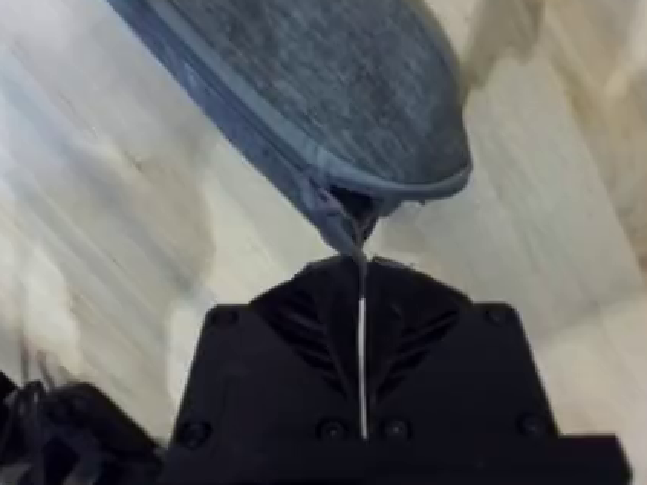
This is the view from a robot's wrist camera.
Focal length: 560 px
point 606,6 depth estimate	214 mm
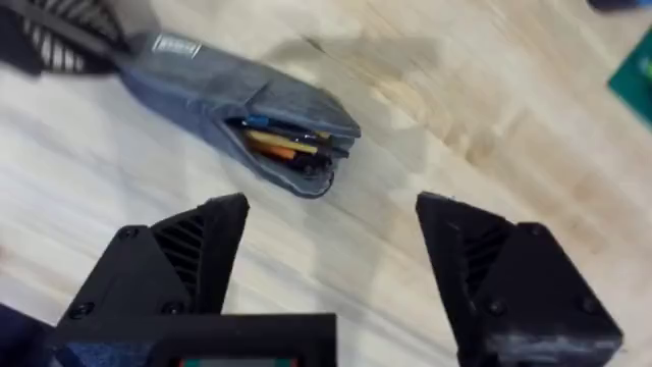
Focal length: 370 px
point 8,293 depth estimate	429 mm
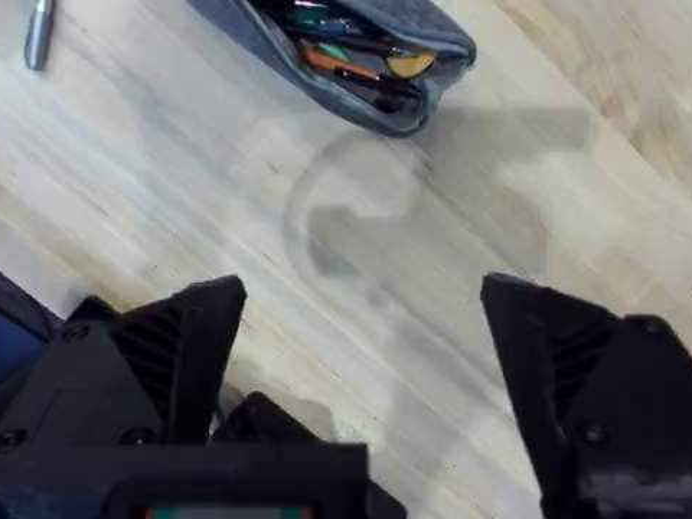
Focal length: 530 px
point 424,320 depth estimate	471 mm
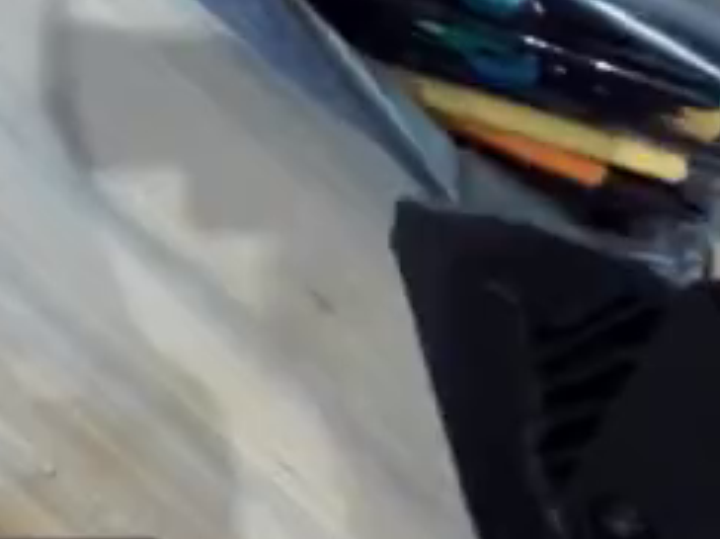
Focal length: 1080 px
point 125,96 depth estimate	397 mm
